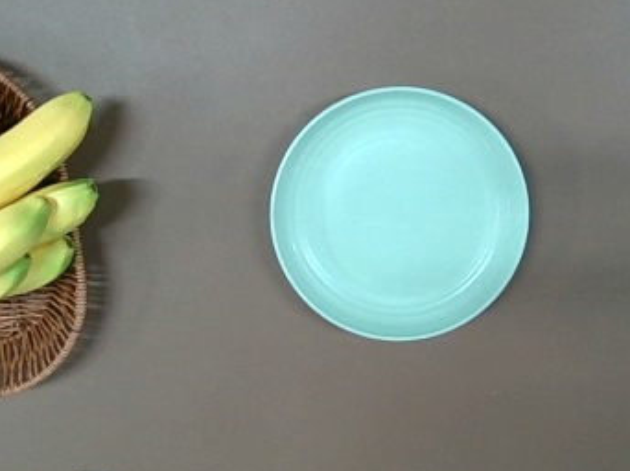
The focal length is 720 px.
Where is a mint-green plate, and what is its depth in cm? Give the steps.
Pixel: (400, 205)
Opposite edges: (271, 213), (527, 213)
Apparent span = 527 − 271 = 256 px
Real span ≈ 19.8 cm
Distance = focal length × real span ÷ apparent span = 720 × 19.8 ÷ 256 = 55.7 cm
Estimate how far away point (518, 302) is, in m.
0.590
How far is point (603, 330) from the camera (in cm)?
59.5
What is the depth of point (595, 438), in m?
0.618
